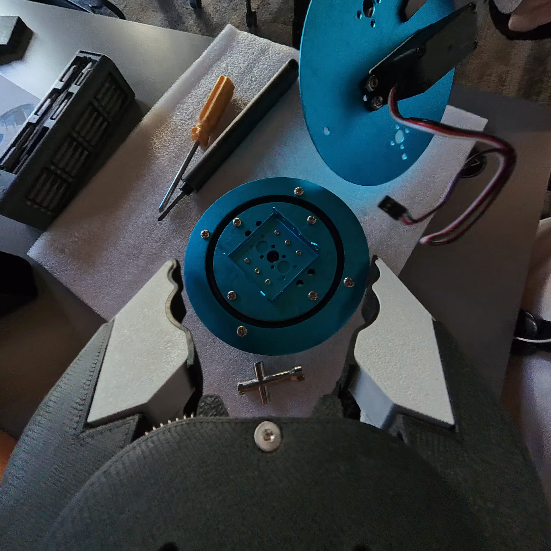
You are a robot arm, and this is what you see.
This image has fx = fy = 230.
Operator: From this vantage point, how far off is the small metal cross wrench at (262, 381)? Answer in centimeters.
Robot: 15.6
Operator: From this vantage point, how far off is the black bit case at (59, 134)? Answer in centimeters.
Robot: 19.9
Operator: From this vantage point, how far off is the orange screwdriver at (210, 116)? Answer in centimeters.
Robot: 20.9
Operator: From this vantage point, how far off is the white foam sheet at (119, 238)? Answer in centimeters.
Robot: 20.4
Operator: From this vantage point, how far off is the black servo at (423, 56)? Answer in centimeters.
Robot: 11.6
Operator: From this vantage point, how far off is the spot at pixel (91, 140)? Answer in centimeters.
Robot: 22.2
